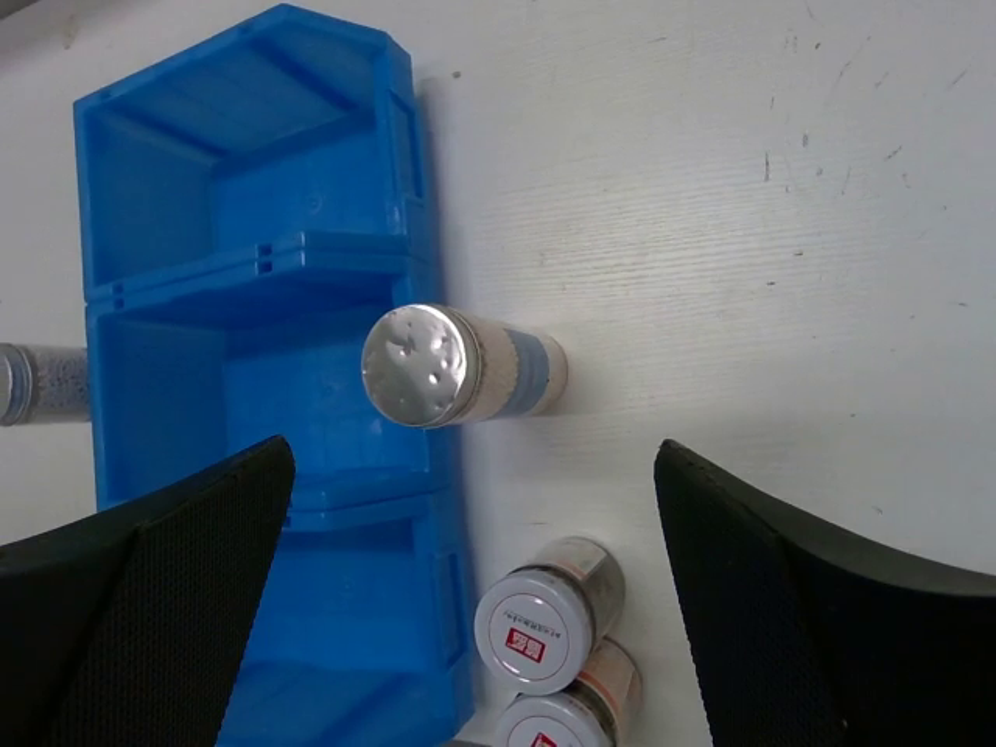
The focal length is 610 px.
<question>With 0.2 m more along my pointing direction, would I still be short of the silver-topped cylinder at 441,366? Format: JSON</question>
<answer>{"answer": false}</answer>
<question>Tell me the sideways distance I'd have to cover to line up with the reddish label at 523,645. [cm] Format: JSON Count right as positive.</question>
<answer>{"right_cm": 1.9}</answer>
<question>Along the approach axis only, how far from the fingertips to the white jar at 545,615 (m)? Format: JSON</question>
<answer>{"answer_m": 0.022}</answer>
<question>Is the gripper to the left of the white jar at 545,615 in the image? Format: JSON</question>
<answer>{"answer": true}</answer>
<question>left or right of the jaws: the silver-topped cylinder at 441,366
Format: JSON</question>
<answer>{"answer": "left"}</answer>
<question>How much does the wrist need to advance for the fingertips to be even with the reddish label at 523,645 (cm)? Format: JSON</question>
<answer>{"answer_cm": 1.2}</answer>
